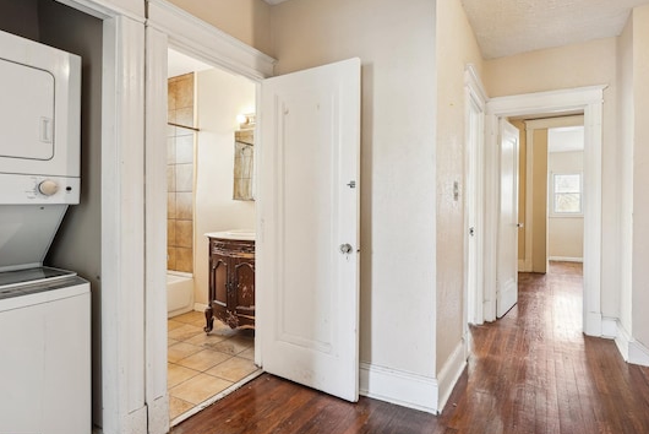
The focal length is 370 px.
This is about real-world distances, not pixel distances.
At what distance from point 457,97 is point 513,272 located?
257cm

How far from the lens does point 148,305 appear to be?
1934 mm

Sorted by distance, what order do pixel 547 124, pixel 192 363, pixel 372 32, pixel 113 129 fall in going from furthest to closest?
1. pixel 547 124
2. pixel 192 363
3. pixel 372 32
4. pixel 113 129

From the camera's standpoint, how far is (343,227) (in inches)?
88.7

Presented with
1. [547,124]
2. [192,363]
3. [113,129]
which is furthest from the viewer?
[547,124]

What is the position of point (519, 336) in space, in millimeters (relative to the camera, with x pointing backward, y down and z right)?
(-3250, 1060, 1745)

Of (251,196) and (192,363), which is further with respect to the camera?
(251,196)

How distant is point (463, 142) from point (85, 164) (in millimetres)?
2388

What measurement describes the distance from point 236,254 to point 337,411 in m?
1.47

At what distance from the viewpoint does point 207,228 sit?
13.6 ft

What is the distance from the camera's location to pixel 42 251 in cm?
205

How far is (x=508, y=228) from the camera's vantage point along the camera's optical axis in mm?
3979

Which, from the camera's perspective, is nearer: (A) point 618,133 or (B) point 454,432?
(B) point 454,432

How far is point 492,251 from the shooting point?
362cm

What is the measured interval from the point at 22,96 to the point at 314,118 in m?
1.42

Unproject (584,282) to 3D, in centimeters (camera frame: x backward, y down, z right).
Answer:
(-327, 60, 238)

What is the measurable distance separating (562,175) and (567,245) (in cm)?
165

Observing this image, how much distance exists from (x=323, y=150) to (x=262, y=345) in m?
1.45

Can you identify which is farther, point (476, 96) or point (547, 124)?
point (547, 124)

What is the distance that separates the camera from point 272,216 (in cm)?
260

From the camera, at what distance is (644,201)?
2.57 meters

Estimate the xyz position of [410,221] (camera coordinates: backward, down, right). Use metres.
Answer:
(-2.18, 0.02, 0.52)

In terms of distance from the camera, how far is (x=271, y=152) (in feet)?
8.47
